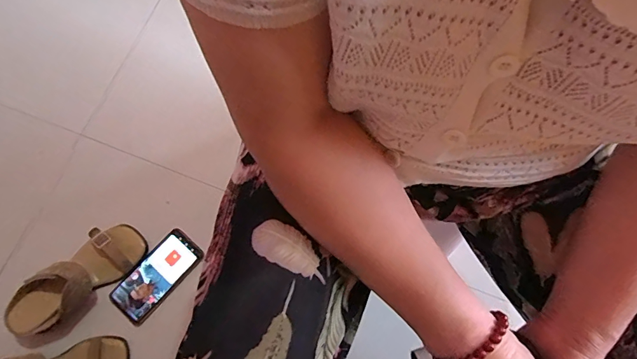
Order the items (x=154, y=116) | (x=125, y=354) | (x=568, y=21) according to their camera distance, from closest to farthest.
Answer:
(x=568, y=21) < (x=125, y=354) < (x=154, y=116)

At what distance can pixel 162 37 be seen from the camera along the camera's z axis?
897 mm

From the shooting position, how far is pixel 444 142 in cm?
27.7

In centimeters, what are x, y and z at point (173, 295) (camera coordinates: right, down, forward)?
(-26.0, 20.6, 73.5)

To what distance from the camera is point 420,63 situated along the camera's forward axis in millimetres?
208

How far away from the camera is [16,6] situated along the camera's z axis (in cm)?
99.3

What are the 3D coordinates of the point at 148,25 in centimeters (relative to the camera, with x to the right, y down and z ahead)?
(-37.1, -33.5, 89.8)

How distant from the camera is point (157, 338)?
71.7cm

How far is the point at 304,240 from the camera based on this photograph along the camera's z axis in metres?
0.306

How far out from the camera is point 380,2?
0.174 m

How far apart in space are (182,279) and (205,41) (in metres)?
0.604

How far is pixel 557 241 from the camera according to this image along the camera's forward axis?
0.390 metres

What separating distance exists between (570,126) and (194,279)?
25.83 inches

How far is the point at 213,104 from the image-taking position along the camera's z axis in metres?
0.850

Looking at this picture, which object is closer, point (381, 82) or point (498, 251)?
point (381, 82)

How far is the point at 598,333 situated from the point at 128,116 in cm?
83.0

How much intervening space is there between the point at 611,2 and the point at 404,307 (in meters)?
0.229

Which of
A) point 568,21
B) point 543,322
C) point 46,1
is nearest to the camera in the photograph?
point 568,21

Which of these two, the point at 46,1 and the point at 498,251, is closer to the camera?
the point at 498,251

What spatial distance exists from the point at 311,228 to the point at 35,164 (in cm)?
76.3

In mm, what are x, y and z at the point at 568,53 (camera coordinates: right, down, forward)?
(129, -65, 213)

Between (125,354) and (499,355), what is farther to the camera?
(125,354)

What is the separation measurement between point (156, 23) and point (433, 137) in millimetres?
822
